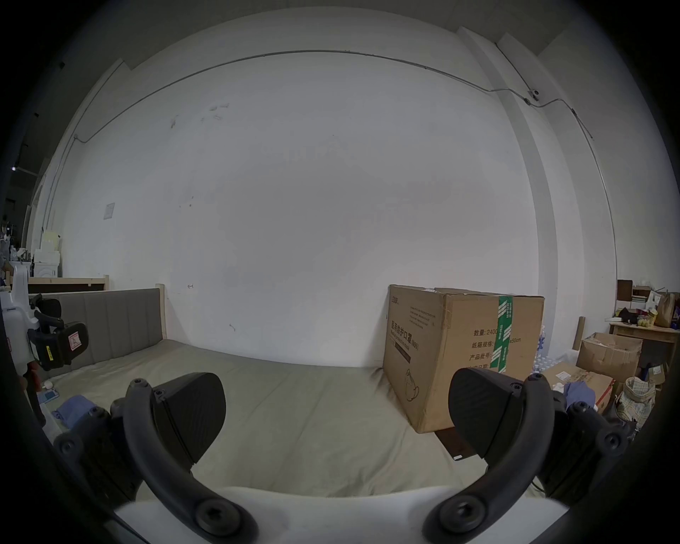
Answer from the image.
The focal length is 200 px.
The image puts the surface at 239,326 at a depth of 1.09 m.
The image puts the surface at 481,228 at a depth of 1.15 m.
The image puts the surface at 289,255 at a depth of 1.12 m.
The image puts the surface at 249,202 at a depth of 1.11 m.
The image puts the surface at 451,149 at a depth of 1.15 m.
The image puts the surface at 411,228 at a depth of 1.14 m.
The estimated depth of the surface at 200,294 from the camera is 1.09 m.
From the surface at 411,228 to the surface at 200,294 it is 1.38 m.
